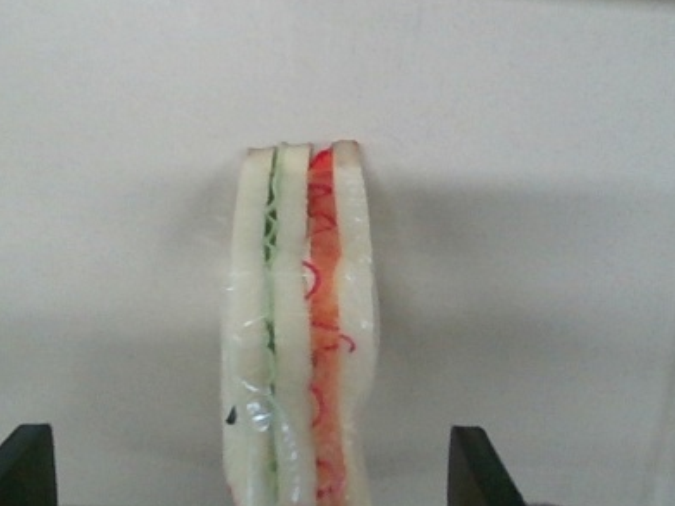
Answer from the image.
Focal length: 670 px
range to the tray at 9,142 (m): 0.261
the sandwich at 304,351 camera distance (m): 0.229
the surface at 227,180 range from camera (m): 0.272
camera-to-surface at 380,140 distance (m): 0.272
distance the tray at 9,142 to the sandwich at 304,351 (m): 0.147
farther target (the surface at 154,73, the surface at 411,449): surface at 411,449
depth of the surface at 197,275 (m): 0.282
